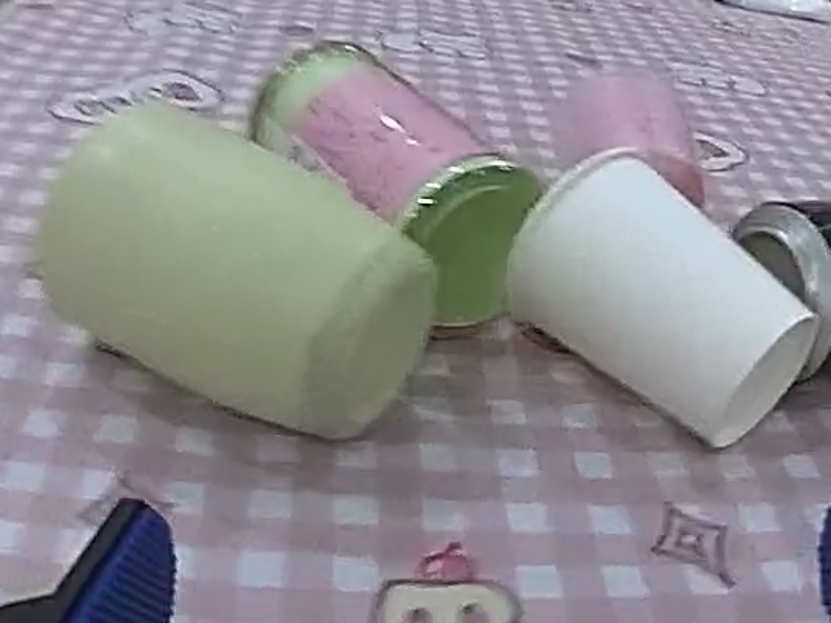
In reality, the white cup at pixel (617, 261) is 6.0 cm wide.
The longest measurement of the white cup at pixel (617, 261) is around 10.2 cm.
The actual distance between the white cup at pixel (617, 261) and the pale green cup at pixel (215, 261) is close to 12.6 cm.
